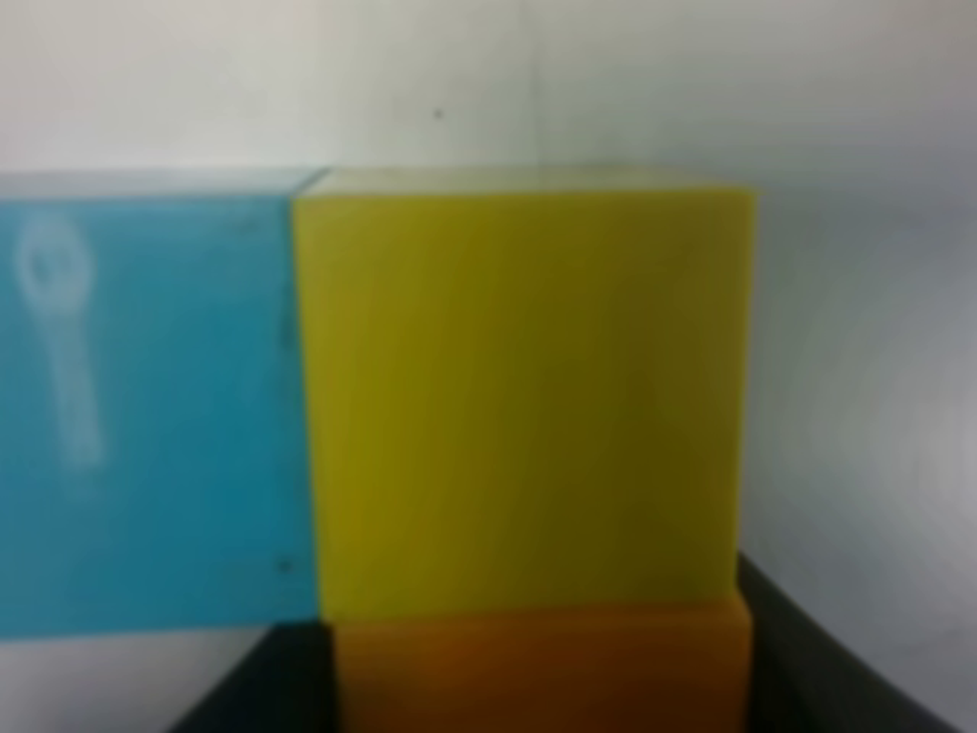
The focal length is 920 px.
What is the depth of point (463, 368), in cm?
8.2
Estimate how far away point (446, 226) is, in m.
0.078
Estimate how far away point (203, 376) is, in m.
0.085
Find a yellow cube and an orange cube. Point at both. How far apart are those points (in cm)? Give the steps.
Yellow cube: at (519, 397), depth ≈ 8.3 cm
Orange cube: at (542, 665), depth ≈ 8.8 cm
Offset across the image ≈ 2.6 cm
Depth offset = 8.8 − 8.3 = 0.5 cm
Straight-line distance = √(offset across the image² + depth offset²) = √(2.6² + 0.5²) = 2.6 cm
